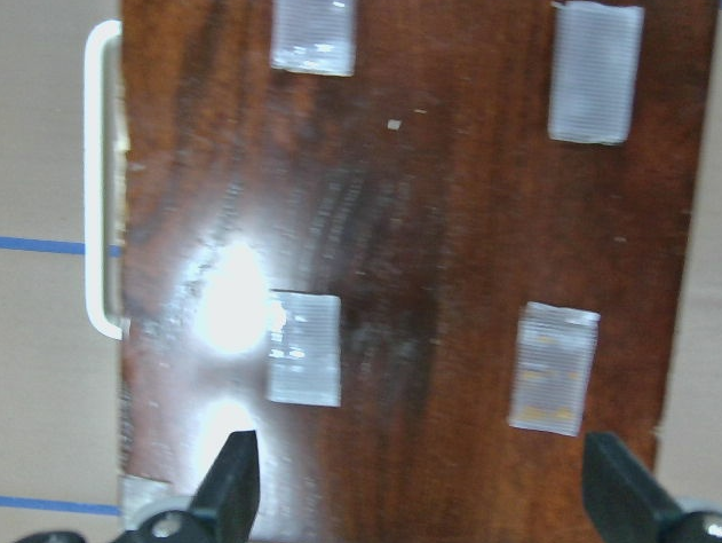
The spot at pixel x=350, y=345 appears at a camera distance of 24.9 cm.
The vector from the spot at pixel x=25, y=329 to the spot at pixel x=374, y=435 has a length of 36.7 cm.
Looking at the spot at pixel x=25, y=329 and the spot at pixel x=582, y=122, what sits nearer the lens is the spot at pixel x=582, y=122.
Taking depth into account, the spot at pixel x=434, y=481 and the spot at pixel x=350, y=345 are 7.9 cm apart.
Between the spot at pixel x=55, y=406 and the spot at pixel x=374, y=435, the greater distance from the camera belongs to the spot at pixel x=55, y=406.
